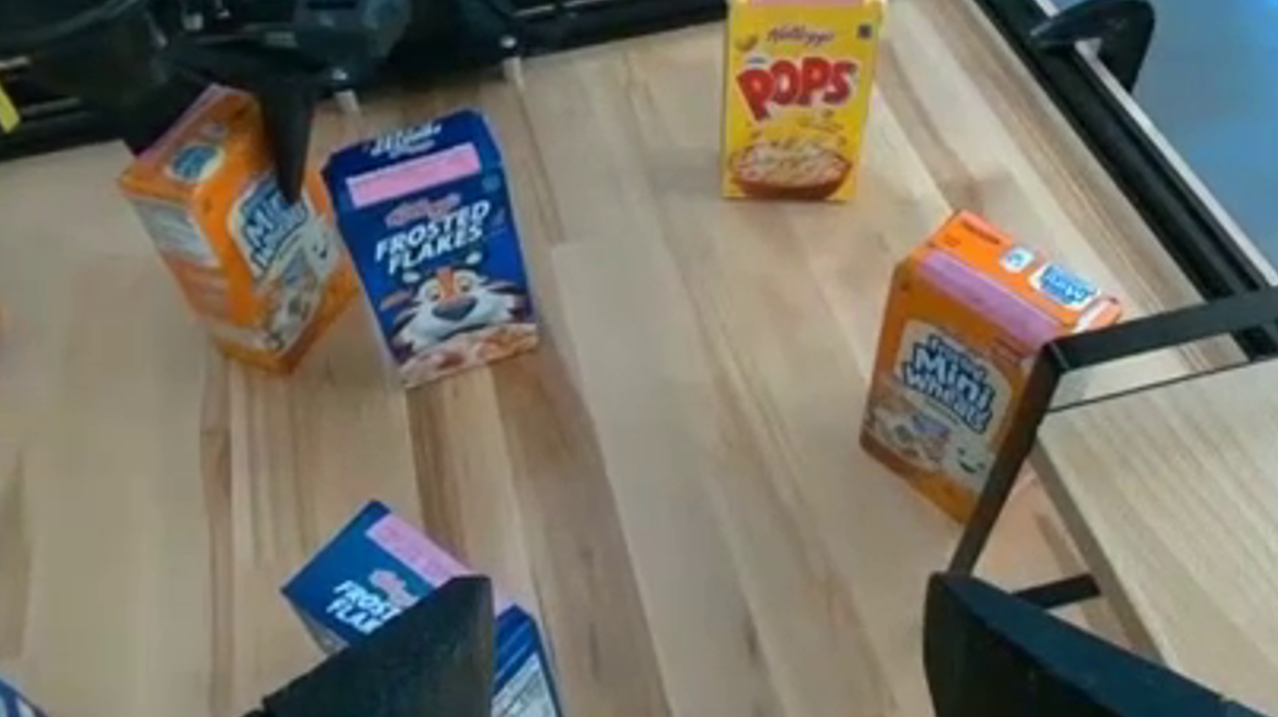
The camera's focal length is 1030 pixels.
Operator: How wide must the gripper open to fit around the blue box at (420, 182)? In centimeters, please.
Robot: 7.2cm or so.
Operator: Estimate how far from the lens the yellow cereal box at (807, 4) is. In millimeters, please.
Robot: The camera is 489mm from the yellow cereal box at (807, 4).
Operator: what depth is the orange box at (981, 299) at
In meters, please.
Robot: It's roughly 0.372m from the lens.
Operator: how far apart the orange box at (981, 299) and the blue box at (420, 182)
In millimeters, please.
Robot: Estimated: 229mm.
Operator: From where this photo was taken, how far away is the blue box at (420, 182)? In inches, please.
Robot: It's roughly 16.9in from the lens.
